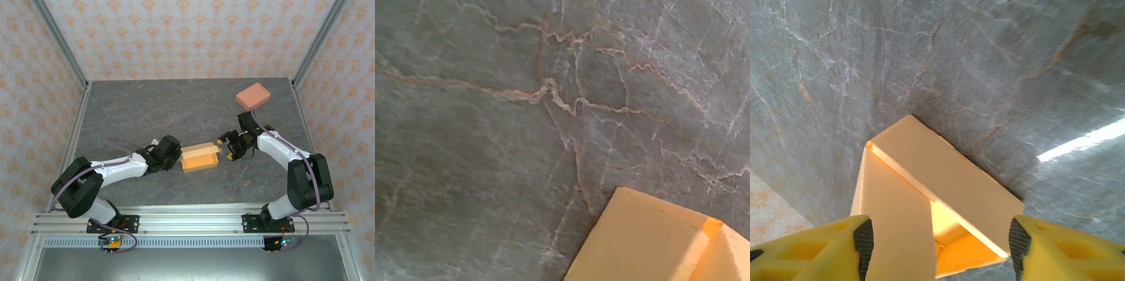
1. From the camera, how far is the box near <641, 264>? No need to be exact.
11 centimeters.
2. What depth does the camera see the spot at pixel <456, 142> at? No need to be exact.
Looks like 11 centimeters.
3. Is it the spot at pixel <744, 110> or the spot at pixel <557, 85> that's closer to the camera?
The spot at pixel <557, 85> is closest.
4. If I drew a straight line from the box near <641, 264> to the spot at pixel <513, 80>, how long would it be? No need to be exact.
Roughly 6 centimeters in a straight line.
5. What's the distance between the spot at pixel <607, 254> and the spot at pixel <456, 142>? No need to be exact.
I get 6 centimeters.
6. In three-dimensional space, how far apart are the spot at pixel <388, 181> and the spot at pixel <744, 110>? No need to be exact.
That's roughly 14 centimeters.
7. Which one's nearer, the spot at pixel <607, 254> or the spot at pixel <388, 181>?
Looks like the spot at pixel <388, 181>.
